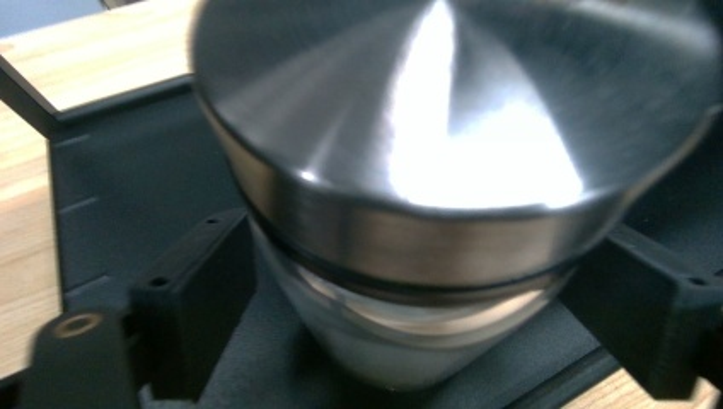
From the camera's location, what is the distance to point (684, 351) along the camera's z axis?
7.0 centimetres

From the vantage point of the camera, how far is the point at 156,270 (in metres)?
0.074

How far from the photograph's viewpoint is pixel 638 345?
3.00 inches

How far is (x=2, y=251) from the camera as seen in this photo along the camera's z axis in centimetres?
21.0

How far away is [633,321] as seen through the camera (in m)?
0.077

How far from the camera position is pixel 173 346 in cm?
7.0

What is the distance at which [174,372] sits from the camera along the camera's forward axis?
72mm

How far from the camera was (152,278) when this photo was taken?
0.071 m
